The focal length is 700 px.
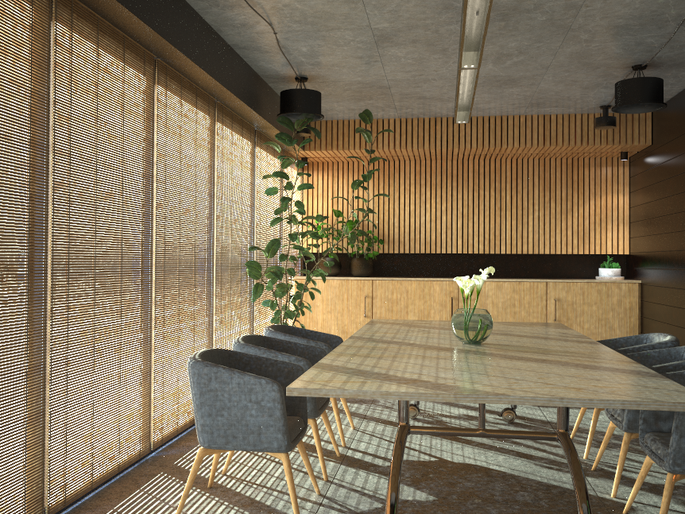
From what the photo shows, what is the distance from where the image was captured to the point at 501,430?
3.77 meters

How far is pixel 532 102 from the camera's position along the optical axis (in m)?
8.76

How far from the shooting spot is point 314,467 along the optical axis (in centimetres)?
514

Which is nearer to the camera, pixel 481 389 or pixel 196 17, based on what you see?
pixel 481 389

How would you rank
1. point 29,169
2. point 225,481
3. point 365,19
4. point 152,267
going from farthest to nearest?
point 365,19
point 152,267
point 225,481
point 29,169

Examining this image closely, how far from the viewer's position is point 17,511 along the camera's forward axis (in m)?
3.67

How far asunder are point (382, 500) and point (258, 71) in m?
4.67

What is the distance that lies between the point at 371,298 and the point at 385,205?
1.54m

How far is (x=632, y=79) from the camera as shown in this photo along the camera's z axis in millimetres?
6983

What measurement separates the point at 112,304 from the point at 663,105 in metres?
5.54

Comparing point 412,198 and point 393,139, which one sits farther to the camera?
point 412,198

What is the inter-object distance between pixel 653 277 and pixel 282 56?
565 cm

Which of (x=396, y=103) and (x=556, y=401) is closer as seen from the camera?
(x=556, y=401)

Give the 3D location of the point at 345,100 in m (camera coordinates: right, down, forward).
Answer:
(0.03, -1.94, 8.69)

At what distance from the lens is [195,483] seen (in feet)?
15.5

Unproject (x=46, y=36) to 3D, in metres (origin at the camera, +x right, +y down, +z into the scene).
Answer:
(-1.66, -1.23, 3.90)

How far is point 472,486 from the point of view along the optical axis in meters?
4.76

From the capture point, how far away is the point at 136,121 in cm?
506

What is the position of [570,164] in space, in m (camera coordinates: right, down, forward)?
(3.39, -1.37, 10.53)

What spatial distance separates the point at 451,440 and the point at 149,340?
2.63m

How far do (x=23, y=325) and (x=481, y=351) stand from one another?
2.74 meters

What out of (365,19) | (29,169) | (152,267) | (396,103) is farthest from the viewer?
(396,103)

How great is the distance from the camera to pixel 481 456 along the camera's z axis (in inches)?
217
